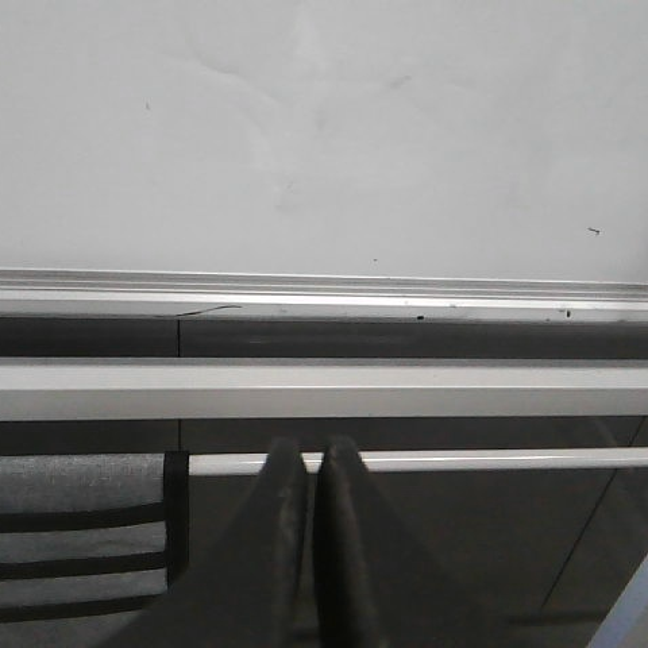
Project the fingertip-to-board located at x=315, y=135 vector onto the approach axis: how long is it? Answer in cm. Around 13.5 cm to go.
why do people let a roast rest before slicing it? resting helps the meat hold on to its juices when it's cut.
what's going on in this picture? a gripper points toward a white surface with pale rails along its edge, with a grey and black striped cloth at the lower left and a dark area below.
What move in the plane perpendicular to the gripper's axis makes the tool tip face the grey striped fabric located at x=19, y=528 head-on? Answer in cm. 13.8 cm left and 14.4 cm down in the gripper's frame.
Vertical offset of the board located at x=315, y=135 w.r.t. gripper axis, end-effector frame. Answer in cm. You need 4.4 cm up.
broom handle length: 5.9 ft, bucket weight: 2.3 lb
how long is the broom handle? 5.9 ft
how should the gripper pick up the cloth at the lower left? pinch its edge gently
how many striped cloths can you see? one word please one
